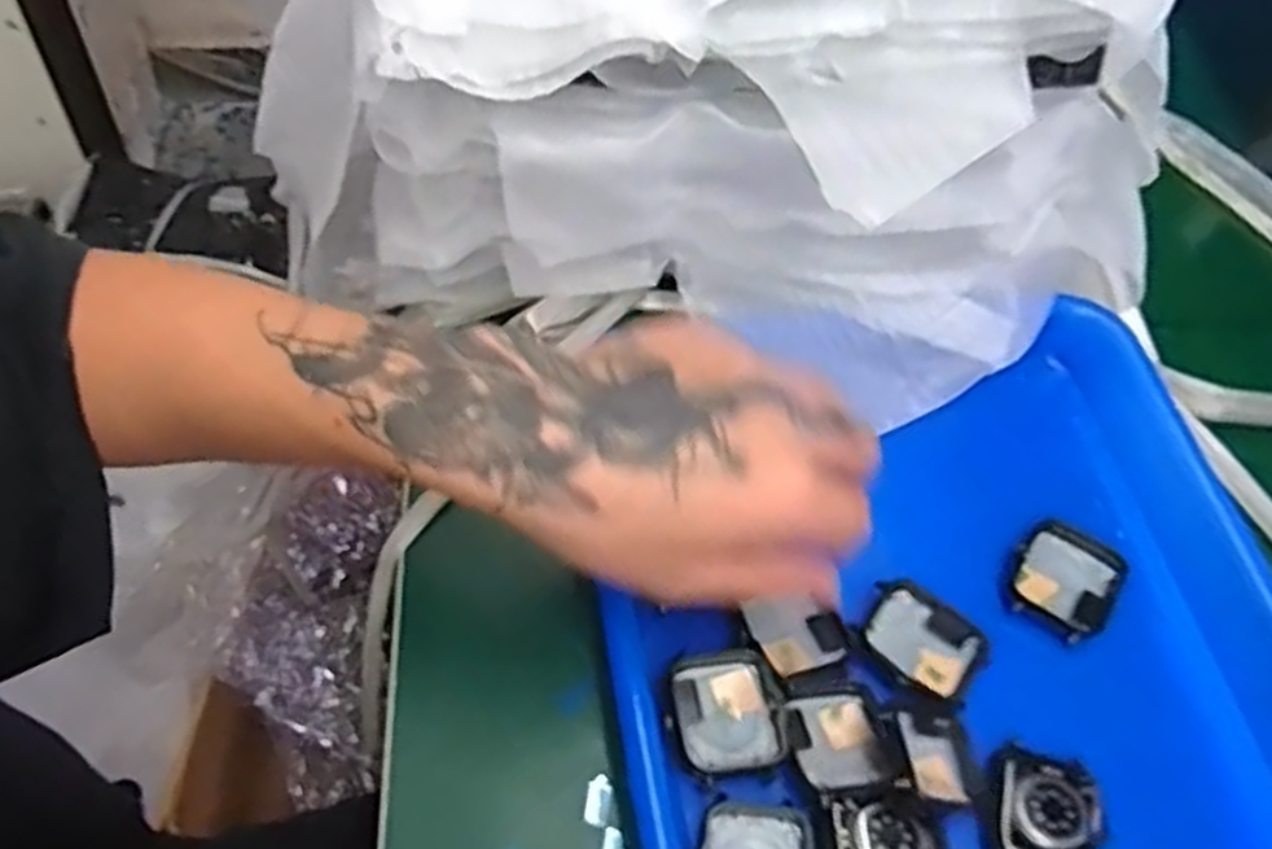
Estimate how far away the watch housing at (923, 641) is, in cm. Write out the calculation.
Edges: (869, 613), (973, 674)
True span ≈ 4.6 cm
Apparent span = sqrt((973 - 869)^2 + (674 - 613)^2) = 121 px
Focal length ≈ 1000 px
Depth = focal length * true span / apparent span = 1000 * 4.6 / 121 = 38.0 cm
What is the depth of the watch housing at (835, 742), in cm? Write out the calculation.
Edges: (827, 690), (851, 793)
True span ≈ 3.8 cm
Apparent span = sqrt((851 - 827)^2 + (793 - 690)^2) = 106 px
Depth = focal length * true span / apparent span = 1000 * 3.8 / 106 = 35.8 cm
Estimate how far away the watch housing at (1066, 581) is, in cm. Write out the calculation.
Edges: (1014, 555), (1112, 610)
True span ≈ 4.5 cm
Apparent span = sqrt((1112 - 1014)^2 + (610 - 555)^2) = 112 px
Depth = focal length * true span / apparent span = 1000 * 4.5 / 112 = 40.2 cm
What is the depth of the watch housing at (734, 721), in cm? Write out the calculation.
Edges: (729, 650), (729, 775)
True span ≈ 4.5 cm
Apparent span = 775 - 650 = 125 px
Depth = focal length * true span / apparent span = 1000 * 4.5 / 125 = 36.0 cm
